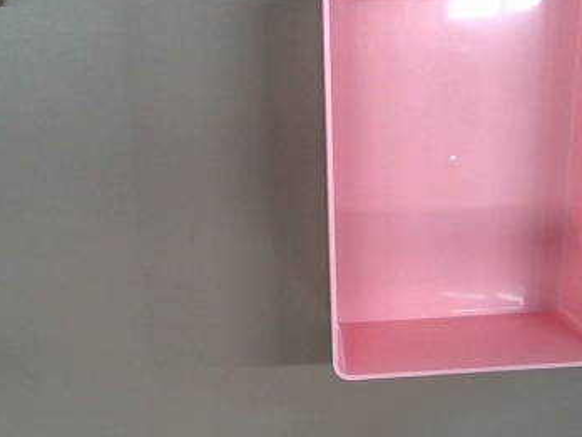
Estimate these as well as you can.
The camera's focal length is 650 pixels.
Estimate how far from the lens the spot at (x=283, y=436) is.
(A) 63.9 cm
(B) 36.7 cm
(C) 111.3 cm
(A) 63.9 cm
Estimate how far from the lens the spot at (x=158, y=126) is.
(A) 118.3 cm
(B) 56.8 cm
(B) 56.8 cm
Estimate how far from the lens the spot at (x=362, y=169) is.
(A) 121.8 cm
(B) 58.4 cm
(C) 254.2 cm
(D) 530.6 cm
(B) 58.4 cm
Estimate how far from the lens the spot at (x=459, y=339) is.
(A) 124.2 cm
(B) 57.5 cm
(B) 57.5 cm
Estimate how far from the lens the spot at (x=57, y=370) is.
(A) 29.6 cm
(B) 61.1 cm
(B) 61.1 cm
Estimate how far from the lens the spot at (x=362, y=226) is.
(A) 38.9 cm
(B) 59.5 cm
(B) 59.5 cm
